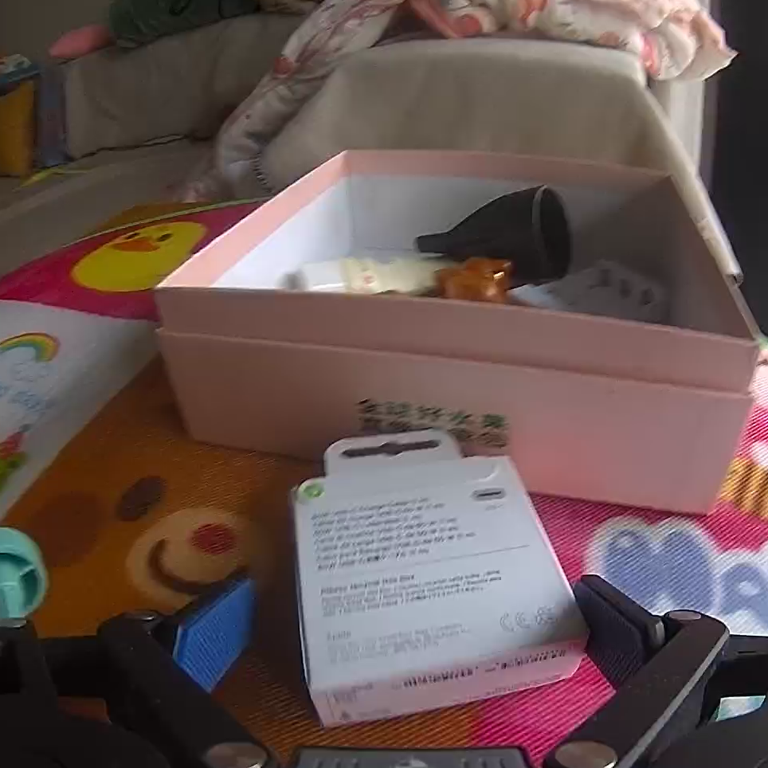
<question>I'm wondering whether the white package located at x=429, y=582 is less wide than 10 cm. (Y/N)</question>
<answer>Y</answer>
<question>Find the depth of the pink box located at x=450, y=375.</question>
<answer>About 17.5 cm</answer>
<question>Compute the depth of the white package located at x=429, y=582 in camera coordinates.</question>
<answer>About 12.5 cm</answer>
